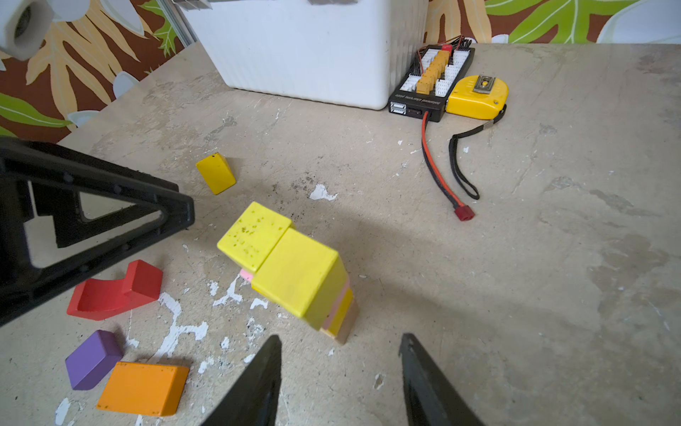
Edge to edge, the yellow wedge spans 3.4 centimetres.
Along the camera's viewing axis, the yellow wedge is 29.4 centimetres out.
